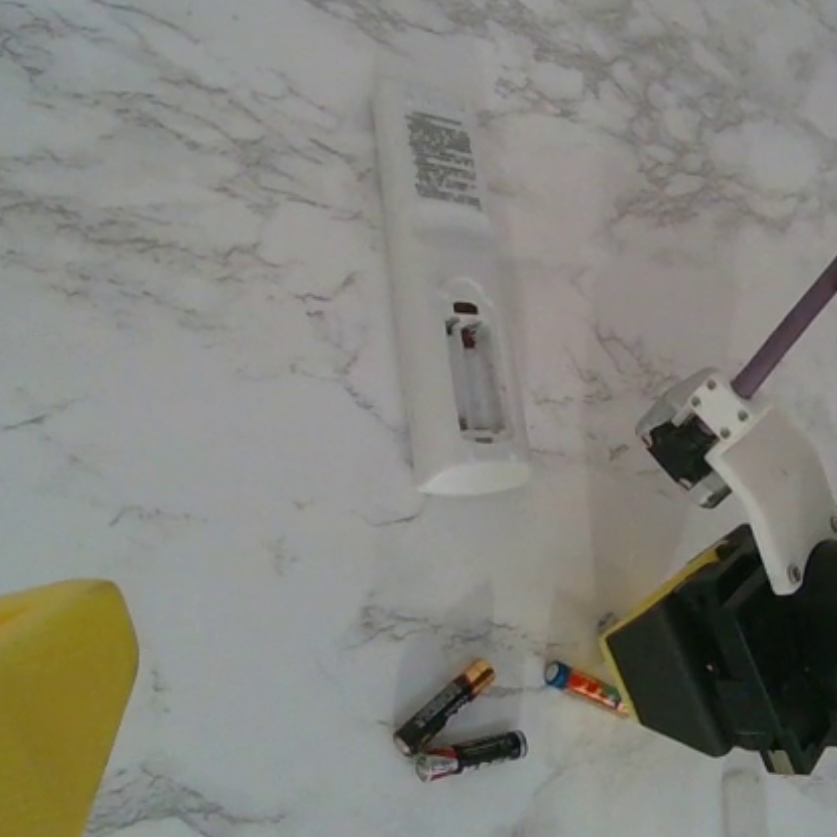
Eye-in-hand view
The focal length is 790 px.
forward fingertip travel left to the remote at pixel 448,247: 245 mm
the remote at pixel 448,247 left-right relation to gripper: Left
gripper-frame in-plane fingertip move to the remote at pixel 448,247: Left by 37 mm, down by 40 mm
